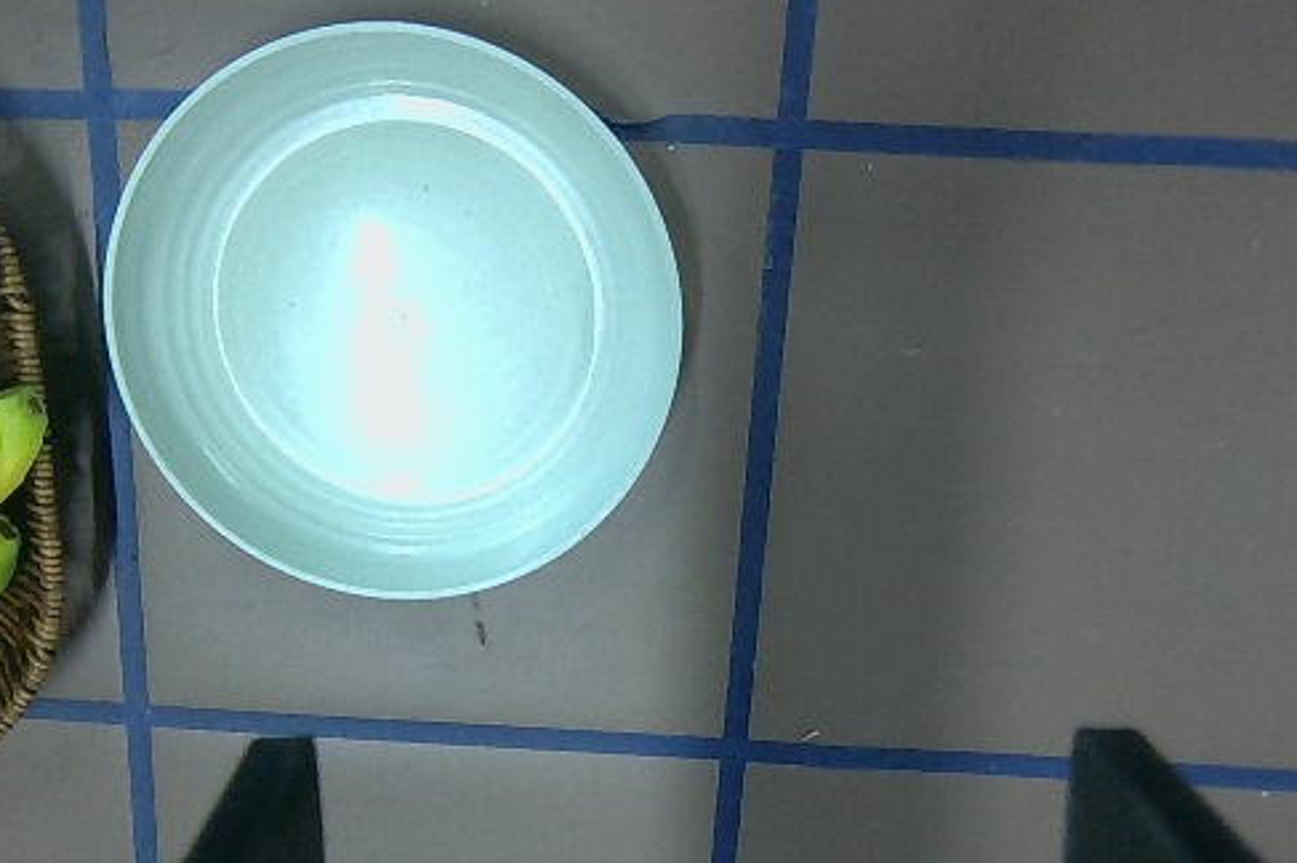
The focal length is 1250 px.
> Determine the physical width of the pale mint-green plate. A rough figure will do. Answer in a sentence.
To fit around the pale mint-green plate, the fingers should spread 0.20 meters.
